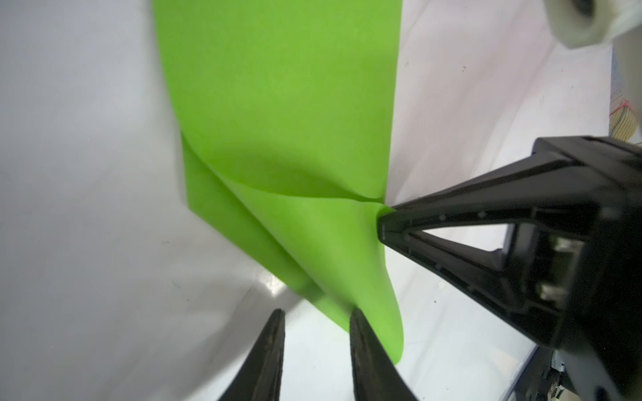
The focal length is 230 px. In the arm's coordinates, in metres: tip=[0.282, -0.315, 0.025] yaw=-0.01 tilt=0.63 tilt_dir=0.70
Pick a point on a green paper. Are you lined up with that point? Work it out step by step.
Green paper: at (279, 71)
Going straight down, the gripper lands at: (299, 305)
Gap right in the image ≈ -0.013 m
Gap up in the image ≈ 0.095 m
Image right, in the arm's axes = (cos(yaw), sin(yaw)) = (cos(-0.01), sin(-0.01)) = (1.000, -0.010)
Image up, in the arm's axes = (-sin(yaw), cos(yaw)) = (0.010, 1.000)
Move = gap right × image right + gap up × image up = -0.013 × (1.000, -0.010) + 0.095 × (0.010, 1.000) = (-0.012, 0.095) m
Target = tip + move = (0.282, -0.315) + (-0.012, 0.095) = (0.270, -0.220) m
Distance to move = √((-0.012)² + 0.095²) = 0.096 m
Lined up (within 0.02 m)? 0.096 ≥ 0.02, so no
